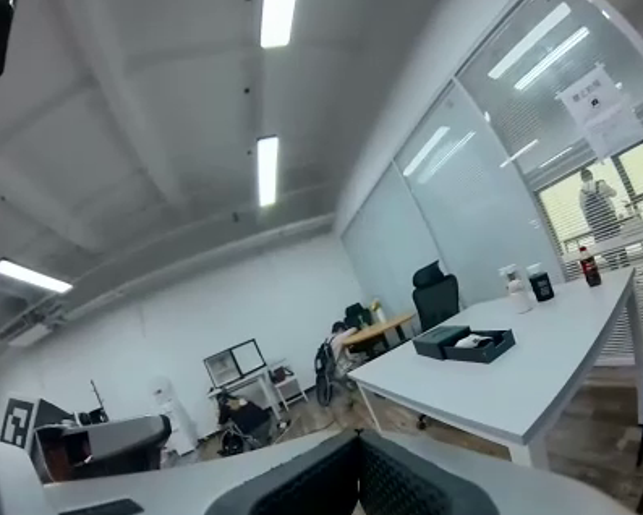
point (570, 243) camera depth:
1.15 m
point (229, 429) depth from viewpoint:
2.28 m
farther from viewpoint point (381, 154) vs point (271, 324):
point (271, 324)
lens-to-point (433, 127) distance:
2.03 m
